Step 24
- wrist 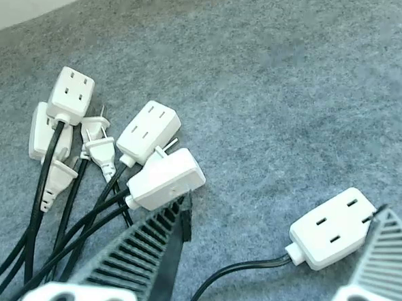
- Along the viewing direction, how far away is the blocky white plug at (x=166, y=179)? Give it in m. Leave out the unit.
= 0.216
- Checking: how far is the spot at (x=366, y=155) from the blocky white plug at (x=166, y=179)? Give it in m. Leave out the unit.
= 0.154
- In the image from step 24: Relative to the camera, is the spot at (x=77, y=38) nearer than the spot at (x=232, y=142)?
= No.
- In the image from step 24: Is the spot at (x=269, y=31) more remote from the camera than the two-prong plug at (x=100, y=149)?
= Yes.
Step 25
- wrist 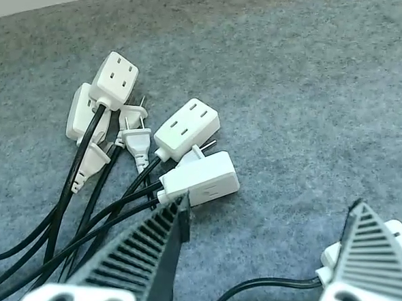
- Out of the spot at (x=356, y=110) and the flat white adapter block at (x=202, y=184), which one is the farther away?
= spot at (x=356, y=110)
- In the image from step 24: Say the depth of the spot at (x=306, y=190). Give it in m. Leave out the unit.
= 0.230
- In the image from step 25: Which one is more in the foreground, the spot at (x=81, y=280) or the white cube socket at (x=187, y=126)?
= spot at (x=81, y=280)
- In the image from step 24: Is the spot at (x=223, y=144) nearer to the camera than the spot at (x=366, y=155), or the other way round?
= spot at (x=366, y=155)
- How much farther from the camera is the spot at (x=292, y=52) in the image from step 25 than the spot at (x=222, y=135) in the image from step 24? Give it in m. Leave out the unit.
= 0.053
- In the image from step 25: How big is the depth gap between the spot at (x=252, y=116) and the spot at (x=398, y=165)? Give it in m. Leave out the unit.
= 0.055
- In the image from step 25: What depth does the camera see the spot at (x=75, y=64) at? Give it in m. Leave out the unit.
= 0.374
